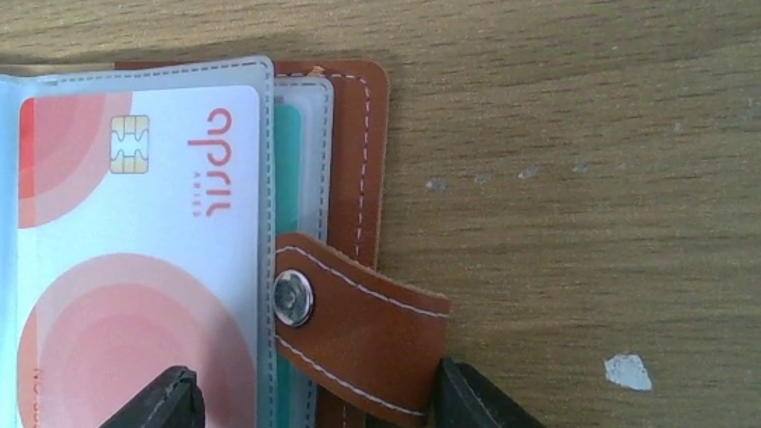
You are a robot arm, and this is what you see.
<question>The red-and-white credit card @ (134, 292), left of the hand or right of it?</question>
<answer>Left, I think.</answer>
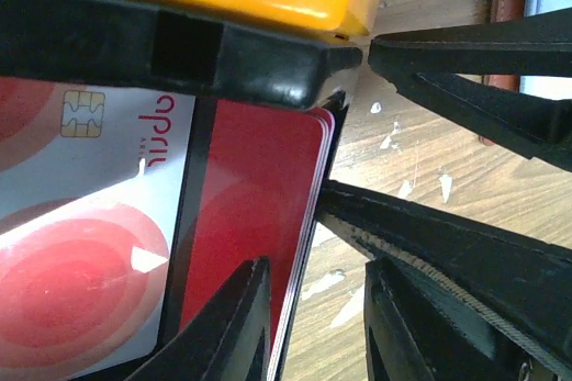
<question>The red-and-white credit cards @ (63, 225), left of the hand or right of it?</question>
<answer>Left, I think.</answer>
